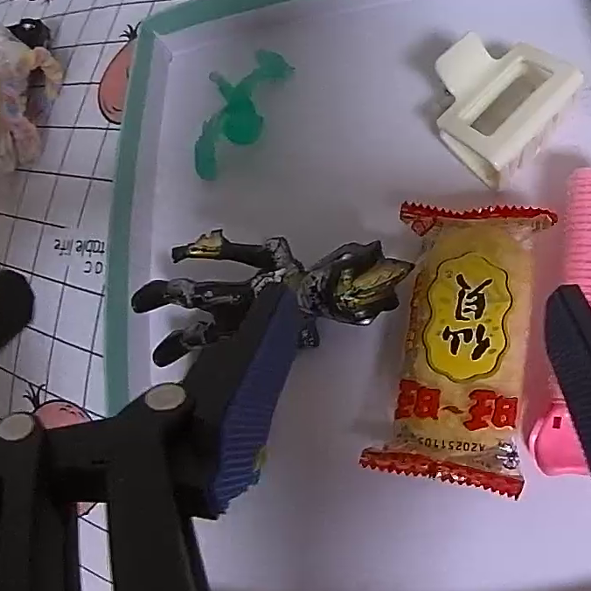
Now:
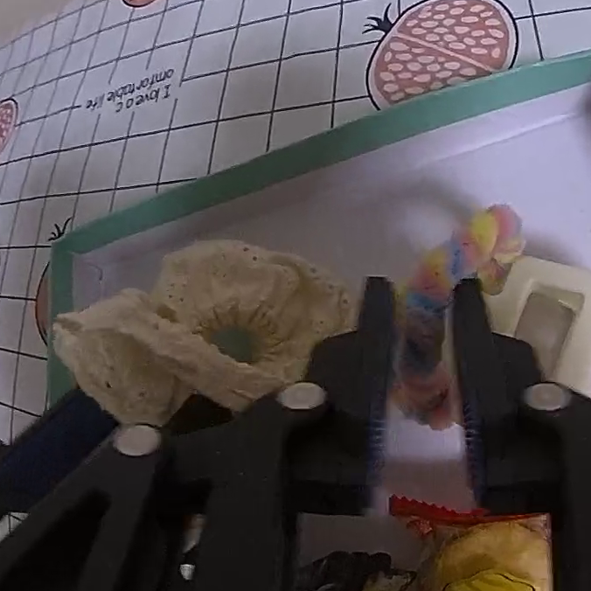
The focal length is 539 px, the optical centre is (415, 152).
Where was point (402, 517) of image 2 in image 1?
[409, 220]
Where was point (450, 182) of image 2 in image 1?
[472, 5]
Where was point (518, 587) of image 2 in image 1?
[495, 271]
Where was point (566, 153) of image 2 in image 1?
out of view
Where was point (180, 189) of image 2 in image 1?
out of view
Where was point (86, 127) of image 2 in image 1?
out of view
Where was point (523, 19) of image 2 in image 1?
out of view
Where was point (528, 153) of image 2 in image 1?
out of view
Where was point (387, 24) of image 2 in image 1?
out of view
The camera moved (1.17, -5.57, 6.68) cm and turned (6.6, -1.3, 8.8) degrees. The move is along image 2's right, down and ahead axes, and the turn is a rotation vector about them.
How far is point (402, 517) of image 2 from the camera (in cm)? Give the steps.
Match in image 1: (409, 220)
Lens distortion: too large to triangulate
Estimated depth ≈ 12.6 cm
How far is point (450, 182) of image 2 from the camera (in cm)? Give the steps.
Match in image 1: (472, 5)
Lens distortion: small
With the camera's turn undone = (472, 5) rotated by (-6.6, 1.3, -8.8) degrees = (465, 62)
Disparity in y = 62 − 182 = -120 px
Pixels from centre = 62 − 152 = -90 px
Depth = (focal length × move down − pixels from centre × move ahead) / disparity = (539 × (-5.57) − (-90) × 6.68) / (-120) = (-3002.23 − (-601.2)) / (-120) = -2401.03 / (-120) = 20.0 cm
